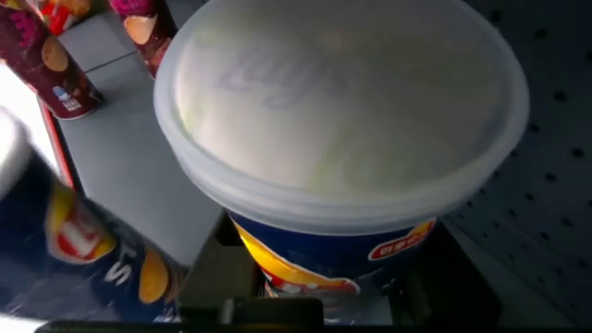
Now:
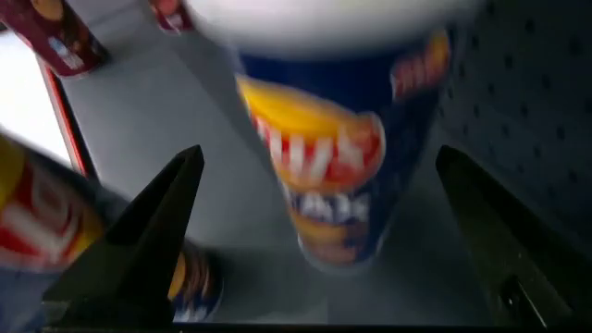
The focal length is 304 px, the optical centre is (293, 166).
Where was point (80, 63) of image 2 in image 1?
[79, 107]
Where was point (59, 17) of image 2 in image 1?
[64, 68]
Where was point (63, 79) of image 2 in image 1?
[61, 120]
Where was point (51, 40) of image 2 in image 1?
[55, 88]
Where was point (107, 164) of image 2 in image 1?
[100, 196]
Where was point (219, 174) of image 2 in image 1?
[199, 204]
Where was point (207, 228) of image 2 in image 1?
[187, 251]
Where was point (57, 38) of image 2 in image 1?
[61, 86]
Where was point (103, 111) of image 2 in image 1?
[97, 149]
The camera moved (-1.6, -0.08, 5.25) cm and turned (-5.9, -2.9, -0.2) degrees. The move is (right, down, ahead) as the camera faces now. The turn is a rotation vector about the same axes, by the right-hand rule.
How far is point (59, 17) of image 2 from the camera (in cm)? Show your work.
Same point in image 1: (64, 68)
Lens distortion: small
Without the rotation = (64, 68) rotated by (5.9, 2.9, 0.2) degrees = (79, 36)
Disparity in x = 79 − 59 = 20 px
Pixels from centre = 79 − 293 = -214 px
Depth = (focal length × move right − pixels from centre × move ahead) / disparity = (304 × (-1.6) − (-214) × 5.25) / 20 = (-486.4 − (-1123.5)) / 20 = 637.1 / 20 = 31.9 cm
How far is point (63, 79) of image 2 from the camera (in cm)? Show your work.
Same point in image 1: (61, 120)
Lens distortion: small
Without the rotation = (61, 120) rotated by (5.9, 2.9, 0.2) degrees = (80, 89)
Disparity in x = 80 − 63 = 17 px
Pixels from centre = 80 − 293 = -213 px
Depth = (focal length × move right − pixels from centre × move ahead) / disparity = (304 × (-1.6) − (-213) × 5.25) / 17 = (-486.4 − (-1118.25)) / 17 = 631.85 / 17 = 37.2 cm
